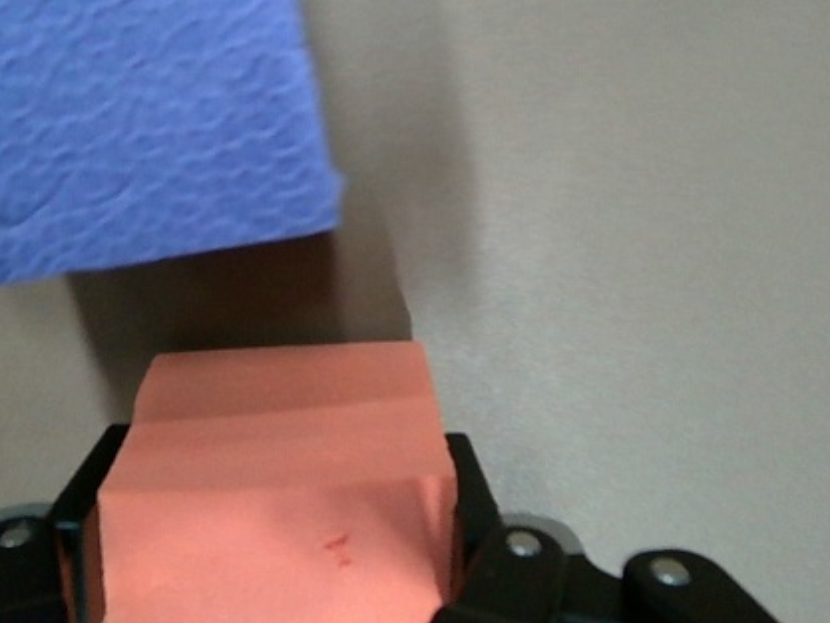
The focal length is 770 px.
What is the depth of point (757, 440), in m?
0.195
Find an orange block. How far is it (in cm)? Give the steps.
Pixel: (279, 488)
Edges: (100, 505), (452, 505)
Span in pixels = 452 - 100 = 352 px
Actual span ~ 5.7 cm
Depth = focal length * actual span / span in pixels = 770 * 5.7 / 352 = 12.5 cm
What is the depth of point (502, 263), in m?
0.182
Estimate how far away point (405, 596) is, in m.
0.127
